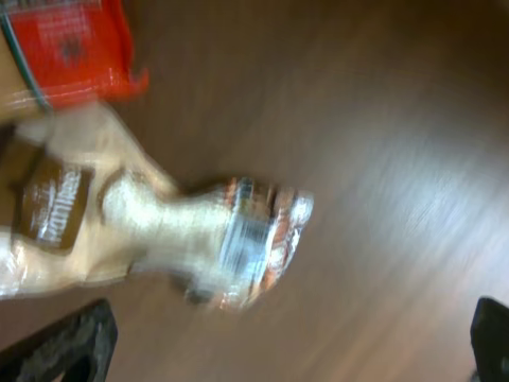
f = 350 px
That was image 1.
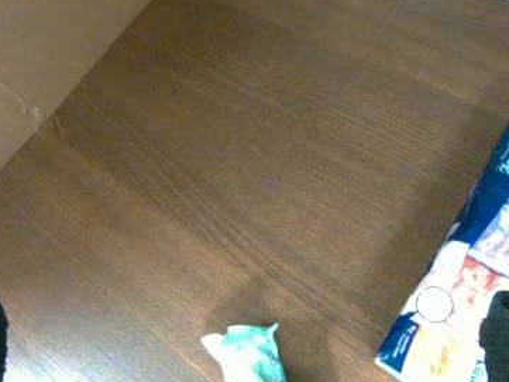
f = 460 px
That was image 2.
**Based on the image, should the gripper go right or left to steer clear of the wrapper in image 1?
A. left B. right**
B

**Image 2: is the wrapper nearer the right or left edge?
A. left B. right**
B

